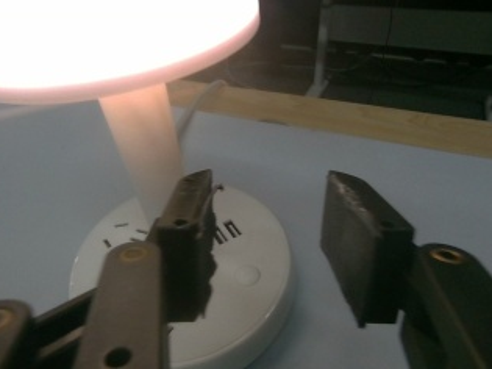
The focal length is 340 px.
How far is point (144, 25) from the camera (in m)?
0.08
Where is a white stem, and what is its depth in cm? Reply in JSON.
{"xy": [135, 110], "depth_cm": 11.2}
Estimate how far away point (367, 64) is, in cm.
181.9
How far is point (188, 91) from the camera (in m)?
0.43
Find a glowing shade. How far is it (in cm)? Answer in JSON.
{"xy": [27, 47], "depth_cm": 7.6}
